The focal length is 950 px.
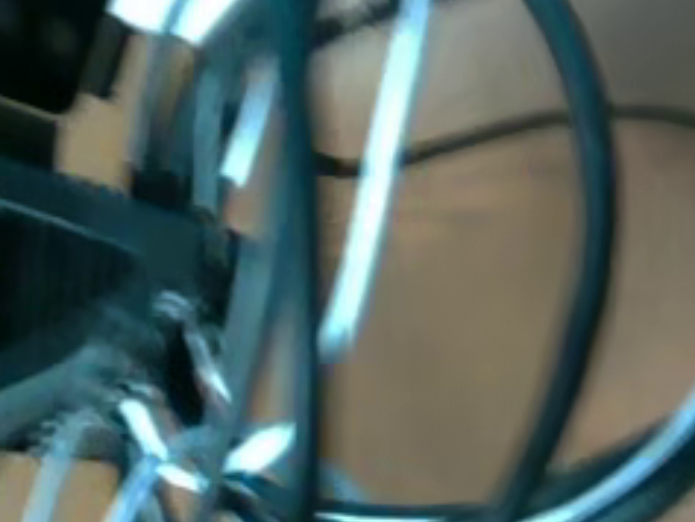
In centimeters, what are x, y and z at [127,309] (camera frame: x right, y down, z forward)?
(-4.1, 0.9, 17.5)

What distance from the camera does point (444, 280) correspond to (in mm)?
491

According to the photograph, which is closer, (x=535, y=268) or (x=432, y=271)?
(x=535, y=268)

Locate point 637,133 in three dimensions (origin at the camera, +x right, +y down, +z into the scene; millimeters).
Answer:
(112, -49, 392)

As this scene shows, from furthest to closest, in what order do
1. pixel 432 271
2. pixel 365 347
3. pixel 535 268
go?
pixel 365 347 > pixel 432 271 > pixel 535 268

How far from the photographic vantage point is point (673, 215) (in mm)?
362

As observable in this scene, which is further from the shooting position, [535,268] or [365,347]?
[365,347]

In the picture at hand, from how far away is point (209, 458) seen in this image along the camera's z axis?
15.8cm

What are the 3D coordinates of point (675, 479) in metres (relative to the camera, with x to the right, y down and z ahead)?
(0.039, 0.027, 0.119)

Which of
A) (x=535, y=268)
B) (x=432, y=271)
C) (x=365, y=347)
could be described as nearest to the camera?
(x=535, y=268)

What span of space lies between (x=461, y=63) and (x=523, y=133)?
0.084 metres

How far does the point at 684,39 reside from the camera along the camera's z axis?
0.380 m

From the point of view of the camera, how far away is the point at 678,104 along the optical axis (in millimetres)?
374

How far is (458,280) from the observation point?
0.480 meters

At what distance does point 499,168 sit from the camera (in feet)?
1.541

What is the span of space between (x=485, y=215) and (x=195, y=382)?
0.316 m

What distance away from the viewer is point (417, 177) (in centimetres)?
54.3

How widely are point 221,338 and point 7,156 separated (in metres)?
0.095

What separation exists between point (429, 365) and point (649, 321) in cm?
14.5

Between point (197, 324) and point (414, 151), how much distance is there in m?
0.393

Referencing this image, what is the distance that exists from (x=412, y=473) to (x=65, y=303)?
314 mm

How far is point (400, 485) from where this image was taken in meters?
0.481
